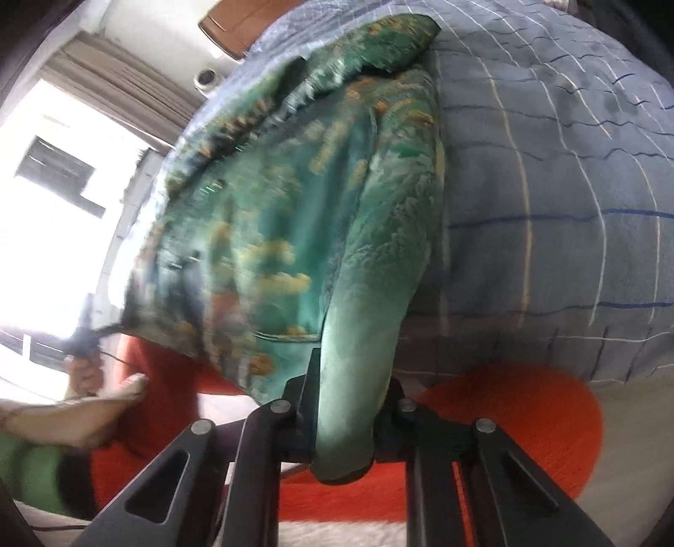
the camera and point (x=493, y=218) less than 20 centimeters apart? yes
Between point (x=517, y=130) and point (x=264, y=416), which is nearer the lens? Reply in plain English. Point (x=264, y=416) is nearer the lens.
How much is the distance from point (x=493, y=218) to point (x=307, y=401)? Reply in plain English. ~12.8 centimeters
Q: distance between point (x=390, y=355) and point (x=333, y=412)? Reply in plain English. roughly 2.6 centimeters
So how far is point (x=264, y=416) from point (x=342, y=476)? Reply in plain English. Around 3.2 centimeters, point to point.
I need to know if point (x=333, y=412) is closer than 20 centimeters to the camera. yes
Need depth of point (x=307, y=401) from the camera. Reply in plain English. About 8.4 centimeters from the camera.
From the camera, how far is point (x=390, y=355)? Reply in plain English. Somewhere near 8.2 centimeters.
